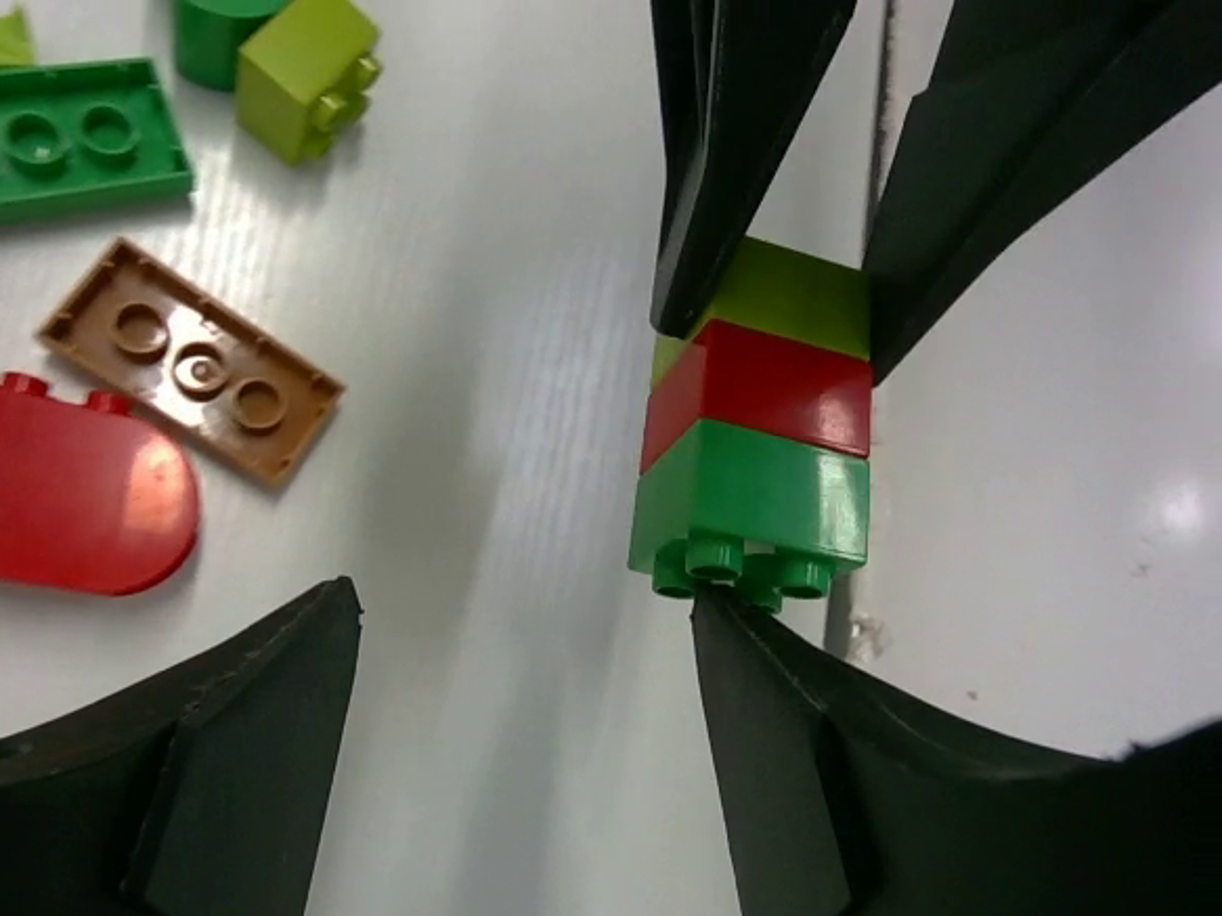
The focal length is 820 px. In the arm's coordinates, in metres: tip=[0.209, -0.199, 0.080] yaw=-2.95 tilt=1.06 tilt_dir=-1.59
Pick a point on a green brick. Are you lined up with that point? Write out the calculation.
Green brick: at (764, 512)
Where the gripper would land if it went straight down: (430, 616)
Gap right in the picture ≈ 0.031 m
Gap up in the picture ≈ 0.014 m
Picture right, in the arm's axes = (cos(yaw), sin(yaw)) = (cos(-2.95), sin(-2.95)) = (-0.982, -0.190)
Picture up, in the arm's axes = (-sin(yaw), cos(yaw)) = (0.190, -0.982)
Move = gap right * picture right + gap up * picture up = 0.031 * (-0.982, -0.190) + 0.014 * (0.190, -0.982) = (-0.028, -0.020) m
Target = tip + move = (0.209, -0.199) + (-0.028, -0.020) = (0.181, -0.219) m
Length of the move = sqrt((-0.028)^2 + (-0.020)^2) = 0.034 m
Lined up (within 0.02 m)? 0.034 >= 0.02, so no
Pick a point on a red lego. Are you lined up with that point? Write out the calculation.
Red lego: at (749, 378)
Where the gripper would land if it went straight down: (430, 616)
Gap right in the picture ≈ 0.032 m
Gap up in the picture ≈ 0.038 m
Picture right, in the arm's axes = (cos(yaw), sin(yaw)) = (cos(-2.95), sin(-2.95)) = (-0.982, -0.190)
Picture up, in the arm's axes = (-sin(yaw), cos(yaw)) = (0.190, -0.982)
Move = gap right * picture right + gap up * picture up = 0.032 * (-0.982, -0.190) + 0.038 * (0.190, -0.982) = (-0.024, -0.043) m
Target = tip + move = (0.209, -0.199) + (-0.024, -0.043) = (0.185, -0.242) m
Length of the move = sqrt((-0.024)^2 + (-0.043)^2) = 0.049 m
Lined up (within 0.02 m)? 0.049 >= 0.02, so no
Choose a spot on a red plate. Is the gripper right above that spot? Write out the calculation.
Red plate: at (9, 483)
Where the gripper would land if it went straight down: (430, 616)
Gap right in the picture ≈ -0.094 m
Gap up in the picture ≈ 0.026 m
Picture right, in the arm's axes = (cos(yaw), sin(yaw)) = (cos(-2.95), sin(-2.95)) = (-0.982, -0.190)
Picture up, in the arm's axes = (-sin(yaw), cos(yaw)) = (0.190, -0.982)
Move = gap right * picture right + gap up * picture up = -0.094 * (-0.982, -0.190) + 0.026 * (0.190, -0.982) = (0.097, -0.008) m
Target = tip + move = (0.209, -0.199) + (0.097, -0.008) = (0.306, -0.207) m
Length of the move = sqrt(0.097^2 + (-0.008)^2) = 0.097 m
Lined up (within 0.02 m)? 0.097 >= 0.02, so no
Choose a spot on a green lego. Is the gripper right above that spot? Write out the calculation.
Green lego: at (51, 141)
Where the gripper would land if it went straight down: (430, 616)
Gap right in the picture ≈ -0.097 m
Gap up in the picture ≈ 0.114 m
Picture right, in the arm's axes = (cos(yaw), sin(yaw)) = (cos(-2.95), sin(-2.95)) = (-0.982, -0.190)
Picture up, in the arm's axes = (-sin(yaw), cos(yaw)) = (0.190, -0.982)
Move = gap right * picture right + gap up * picture up = -0.097 * (-0.982, -0.190) + 0.114 * (0.190, -0.982) = (0.117, -0.094) m
Target = tip + move = (0.209, -0.199) + (0.117, -0.094) = (0.326, -0.293) m
Length of the move = sqrt(0.117^2 + (-0.094)^2) = 0.150 m
Lined up (within 0.02 m)? 0.150 >= 0.02, so no
